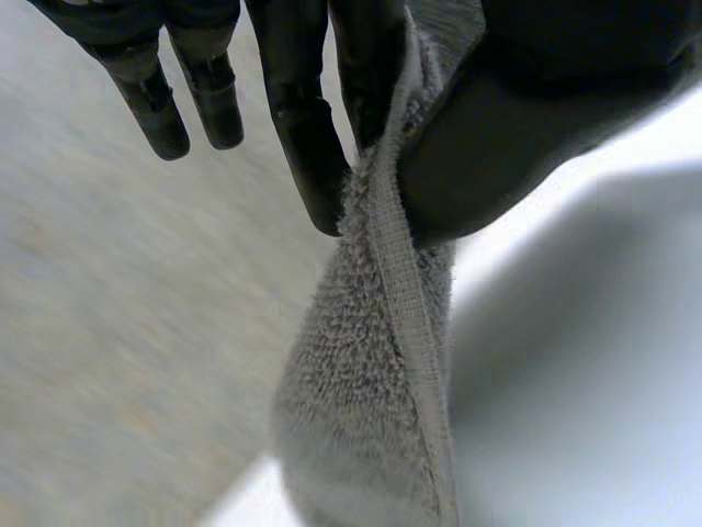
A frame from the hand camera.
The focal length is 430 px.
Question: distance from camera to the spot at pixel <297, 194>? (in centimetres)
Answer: It's 65.5 centimetres away.

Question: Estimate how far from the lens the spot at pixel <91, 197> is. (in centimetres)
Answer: 53.9 centimetres, roughly.

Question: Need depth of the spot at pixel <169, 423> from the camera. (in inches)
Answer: Its depth is about 21.6 inches.

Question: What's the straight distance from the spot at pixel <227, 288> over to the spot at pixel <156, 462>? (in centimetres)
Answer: Looks like 23.7 centimetres.

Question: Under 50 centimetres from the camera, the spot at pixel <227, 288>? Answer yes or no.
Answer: No

